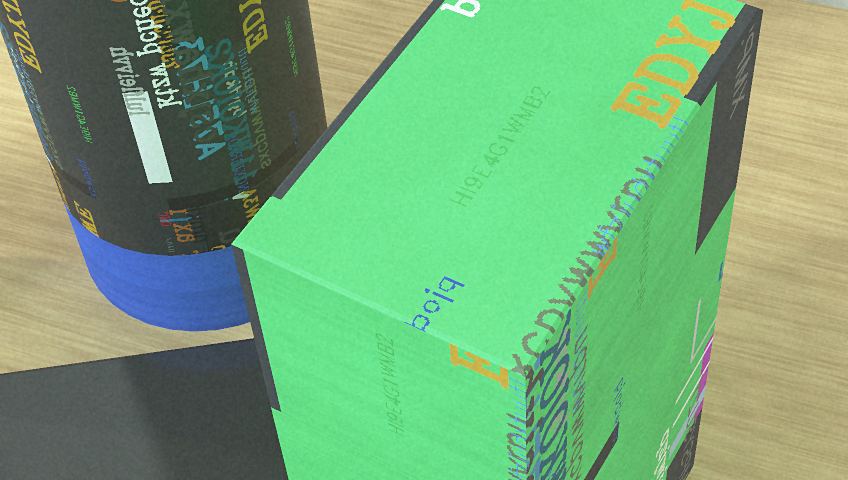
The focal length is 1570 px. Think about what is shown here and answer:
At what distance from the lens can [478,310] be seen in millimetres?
278

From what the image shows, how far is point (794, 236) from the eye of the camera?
0.52 metres

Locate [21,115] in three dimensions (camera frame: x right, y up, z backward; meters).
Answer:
(-0.147, 0.046, -0.574)

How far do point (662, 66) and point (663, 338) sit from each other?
0.242ft

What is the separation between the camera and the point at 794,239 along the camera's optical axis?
1.699ft

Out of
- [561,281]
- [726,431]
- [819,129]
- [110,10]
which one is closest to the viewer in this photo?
[561,281]

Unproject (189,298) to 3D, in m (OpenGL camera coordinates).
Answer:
(-0.074, -0.018, -0.494)

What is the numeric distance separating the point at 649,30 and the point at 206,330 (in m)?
0.23

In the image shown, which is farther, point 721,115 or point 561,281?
point 721,115

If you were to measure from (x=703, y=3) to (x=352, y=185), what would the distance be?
0.279 feet

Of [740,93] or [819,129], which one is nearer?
[740,93]

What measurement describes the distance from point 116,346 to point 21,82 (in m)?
0.10

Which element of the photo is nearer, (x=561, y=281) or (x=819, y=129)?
(x=561, y=281)

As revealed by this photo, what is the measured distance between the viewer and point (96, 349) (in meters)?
0.51

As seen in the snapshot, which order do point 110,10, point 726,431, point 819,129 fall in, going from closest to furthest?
point 110,10
point 726,431
point 819,129

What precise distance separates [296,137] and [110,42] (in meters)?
0.08

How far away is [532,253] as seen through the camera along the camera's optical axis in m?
0.29

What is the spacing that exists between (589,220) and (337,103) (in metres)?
0.29

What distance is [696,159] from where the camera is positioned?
321 millimetres

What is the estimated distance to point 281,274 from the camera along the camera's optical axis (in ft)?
0.95

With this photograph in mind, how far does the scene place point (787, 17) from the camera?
0.58 meters

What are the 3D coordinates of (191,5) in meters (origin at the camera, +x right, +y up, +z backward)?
(-0.060, 0.060, -0.403)

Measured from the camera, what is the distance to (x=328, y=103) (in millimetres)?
569
